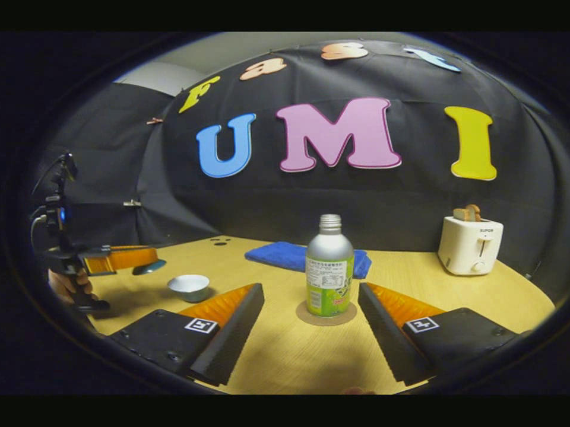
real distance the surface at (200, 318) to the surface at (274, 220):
0.596 m.
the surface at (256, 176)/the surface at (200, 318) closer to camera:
The surface at (200, 318).
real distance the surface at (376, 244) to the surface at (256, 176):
0.489 m.
